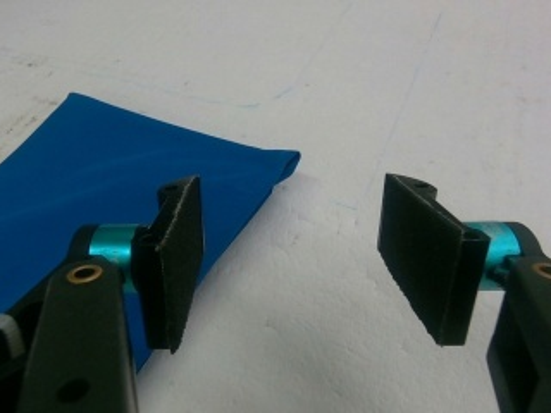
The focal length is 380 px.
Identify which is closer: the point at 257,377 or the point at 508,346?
the point at 508,346

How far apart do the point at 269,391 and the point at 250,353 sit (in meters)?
0.016

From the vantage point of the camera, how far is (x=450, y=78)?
0.243m

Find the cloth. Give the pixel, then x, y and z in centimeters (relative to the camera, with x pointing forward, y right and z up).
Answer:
[64,207], at (19.6, -11.5, 0.0)

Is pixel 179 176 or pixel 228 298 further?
pixel 179 176

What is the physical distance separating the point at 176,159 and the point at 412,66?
0.550 ft

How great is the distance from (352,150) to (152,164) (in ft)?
0.370

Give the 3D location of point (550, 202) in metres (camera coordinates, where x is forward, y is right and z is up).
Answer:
(0.180, 0.127, 0.002)

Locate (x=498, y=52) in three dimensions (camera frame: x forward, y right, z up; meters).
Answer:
(0.255, 0.147, 0.102)

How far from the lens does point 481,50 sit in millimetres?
258

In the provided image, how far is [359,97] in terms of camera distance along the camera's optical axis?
23.9 cm

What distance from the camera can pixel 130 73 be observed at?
283 millimetres

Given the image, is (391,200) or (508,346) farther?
(391,200)

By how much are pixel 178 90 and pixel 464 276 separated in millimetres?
234

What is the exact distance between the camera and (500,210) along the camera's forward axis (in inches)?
7.06

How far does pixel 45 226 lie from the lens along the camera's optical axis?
7.53 inches

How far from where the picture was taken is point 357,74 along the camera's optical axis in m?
0.254

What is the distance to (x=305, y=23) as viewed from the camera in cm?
30.4
